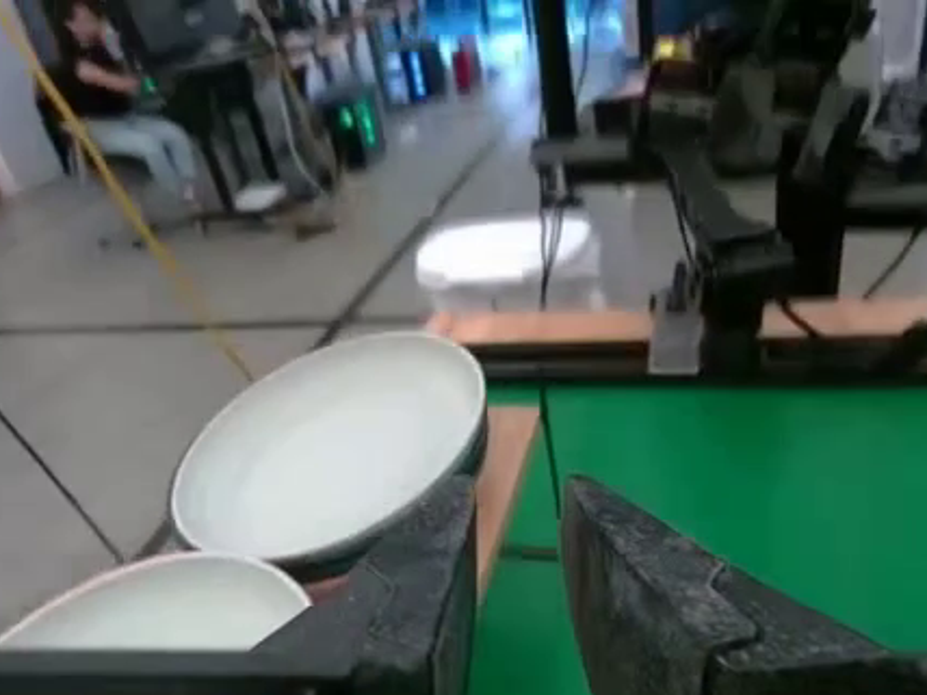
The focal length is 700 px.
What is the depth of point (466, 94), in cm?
538.4
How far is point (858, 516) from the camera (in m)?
0.532
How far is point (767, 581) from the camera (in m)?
0.502
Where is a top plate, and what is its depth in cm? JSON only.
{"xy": [345, 434], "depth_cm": 42.0}
